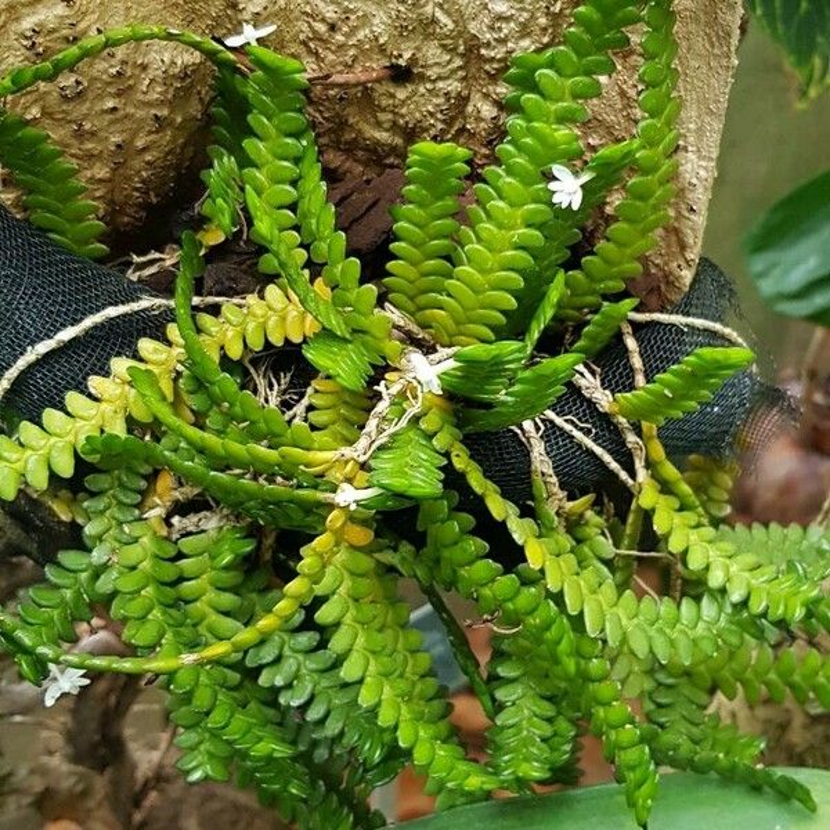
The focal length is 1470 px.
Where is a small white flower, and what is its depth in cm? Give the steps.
Position in the image: (428, 371)
Edges: (407, 360), (440, 378)
Size in the image = sqrt((440 - 407)**2 + (378 - 360)**2) = 38 px
Actual size ~ 1.7 cm
Depth = focal length * actual size / size in the image = 1470 * 1.7 / 38 = 65.8 cm
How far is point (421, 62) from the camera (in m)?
0.773
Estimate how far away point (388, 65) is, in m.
0.776
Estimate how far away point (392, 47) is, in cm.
77.1
